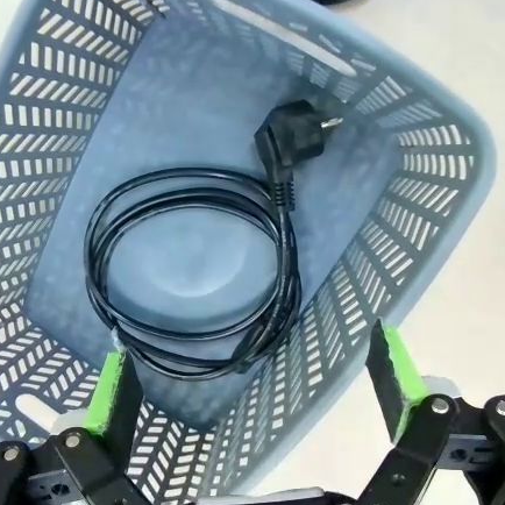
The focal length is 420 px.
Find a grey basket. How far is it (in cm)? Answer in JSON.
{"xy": [86, 19], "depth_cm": 21.2}
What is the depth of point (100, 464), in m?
0.08
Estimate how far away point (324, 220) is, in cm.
27.8
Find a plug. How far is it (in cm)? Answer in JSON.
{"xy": [293, 135], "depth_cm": 23.5}
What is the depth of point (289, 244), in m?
0.27
